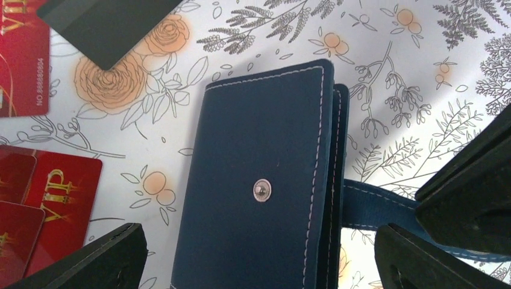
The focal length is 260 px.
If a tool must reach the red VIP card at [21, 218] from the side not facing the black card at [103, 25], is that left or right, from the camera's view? Left.
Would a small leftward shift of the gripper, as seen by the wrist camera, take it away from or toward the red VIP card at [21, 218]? Toward.
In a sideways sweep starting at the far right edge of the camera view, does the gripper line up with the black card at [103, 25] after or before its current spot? After.
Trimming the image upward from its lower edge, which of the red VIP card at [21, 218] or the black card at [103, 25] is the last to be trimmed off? The black card.
